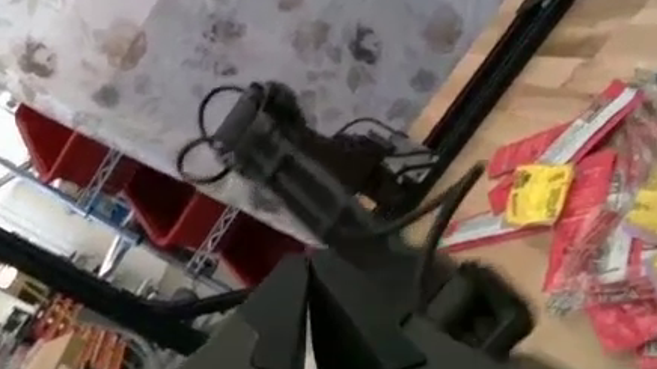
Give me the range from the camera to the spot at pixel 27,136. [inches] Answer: Maybe 46 in.
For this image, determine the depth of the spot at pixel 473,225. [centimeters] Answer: The spot at pixel 473,225 sits about 61 cm away.
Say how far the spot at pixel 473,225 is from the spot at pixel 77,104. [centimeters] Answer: Around 94 cm.
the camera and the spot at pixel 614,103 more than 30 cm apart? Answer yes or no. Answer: Yes.
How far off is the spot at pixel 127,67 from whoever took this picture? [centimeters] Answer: About 111 cm.
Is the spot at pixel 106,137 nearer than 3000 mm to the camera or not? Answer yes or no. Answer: Yes.
